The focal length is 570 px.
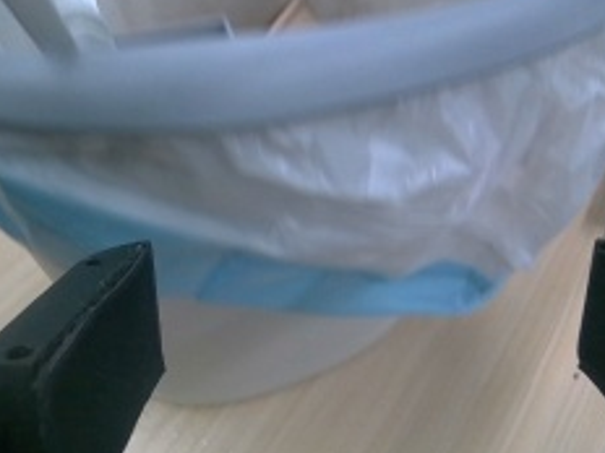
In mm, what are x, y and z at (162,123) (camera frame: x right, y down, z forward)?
(-24, -18, 98)

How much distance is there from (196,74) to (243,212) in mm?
34

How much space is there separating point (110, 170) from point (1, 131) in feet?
0.065

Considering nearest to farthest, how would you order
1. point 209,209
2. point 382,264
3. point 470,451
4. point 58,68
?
point 58,68 → point 209,209 → point 382,264 → point 470,451

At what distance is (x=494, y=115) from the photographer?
125 mm

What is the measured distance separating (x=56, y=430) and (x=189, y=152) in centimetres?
5.6

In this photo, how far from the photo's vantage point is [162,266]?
136mm

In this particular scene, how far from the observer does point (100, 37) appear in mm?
99

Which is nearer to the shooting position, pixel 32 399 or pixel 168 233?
pixel 32 399

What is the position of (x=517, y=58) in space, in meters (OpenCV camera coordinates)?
(0.044, -0.035, 0.116)

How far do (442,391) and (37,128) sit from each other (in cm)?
28.2

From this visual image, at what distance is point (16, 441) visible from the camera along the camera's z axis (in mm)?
64

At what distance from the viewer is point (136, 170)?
11.1cm

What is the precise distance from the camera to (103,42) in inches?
3.91

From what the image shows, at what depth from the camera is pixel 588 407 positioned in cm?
32.5

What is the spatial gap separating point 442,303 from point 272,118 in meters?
0.128

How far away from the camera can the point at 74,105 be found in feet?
0.316

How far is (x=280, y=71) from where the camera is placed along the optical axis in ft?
0.334

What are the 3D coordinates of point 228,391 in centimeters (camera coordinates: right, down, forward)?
(-3.9, 8.7, 29.7)

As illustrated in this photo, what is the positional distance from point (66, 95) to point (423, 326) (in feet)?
0.935

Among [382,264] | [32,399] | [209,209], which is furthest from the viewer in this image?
[382,264]

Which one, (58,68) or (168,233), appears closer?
(58,68)

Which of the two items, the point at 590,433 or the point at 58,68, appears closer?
the point at 58,68
